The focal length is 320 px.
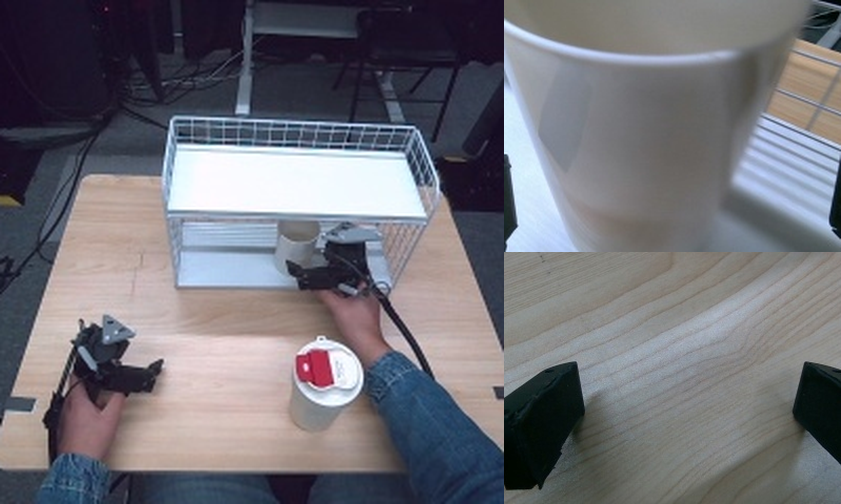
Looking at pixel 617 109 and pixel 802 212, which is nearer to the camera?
pixel 617 109

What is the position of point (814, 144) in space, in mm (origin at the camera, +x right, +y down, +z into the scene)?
(81, 11, 193)

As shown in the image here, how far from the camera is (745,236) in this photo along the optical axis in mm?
145

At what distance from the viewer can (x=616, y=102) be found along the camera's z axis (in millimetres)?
59

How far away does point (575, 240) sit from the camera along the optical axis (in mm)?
120

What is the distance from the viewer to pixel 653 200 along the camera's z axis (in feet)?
0.27

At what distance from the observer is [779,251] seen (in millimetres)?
141

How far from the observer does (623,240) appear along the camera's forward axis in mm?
98

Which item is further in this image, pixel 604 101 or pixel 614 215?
pixel 614 215

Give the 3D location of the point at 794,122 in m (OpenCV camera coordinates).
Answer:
(0.081, -0.002, 0.226)

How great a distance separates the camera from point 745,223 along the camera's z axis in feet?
0.49

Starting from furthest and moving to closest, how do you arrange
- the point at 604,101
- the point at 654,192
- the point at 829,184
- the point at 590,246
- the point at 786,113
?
1. the point at 786,113
2. the point at 829,184
3. the point at 590,246
4. the point at 654,192
5. the point at 604,101

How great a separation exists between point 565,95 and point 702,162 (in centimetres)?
3.6

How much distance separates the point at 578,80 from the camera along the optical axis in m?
0.06

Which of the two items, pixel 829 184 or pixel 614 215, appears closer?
pixel 614 215

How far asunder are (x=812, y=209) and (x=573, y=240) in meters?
0.11

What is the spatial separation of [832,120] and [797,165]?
7.4cm

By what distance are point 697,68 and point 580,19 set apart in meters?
0.07

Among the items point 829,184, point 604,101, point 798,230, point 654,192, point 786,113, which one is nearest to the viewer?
point 604,101

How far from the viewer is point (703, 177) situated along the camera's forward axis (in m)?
0.08

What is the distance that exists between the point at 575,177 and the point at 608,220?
18 mm

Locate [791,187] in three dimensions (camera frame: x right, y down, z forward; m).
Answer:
(0.059, 0.031, 0.167)

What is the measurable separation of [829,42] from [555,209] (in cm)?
161.7
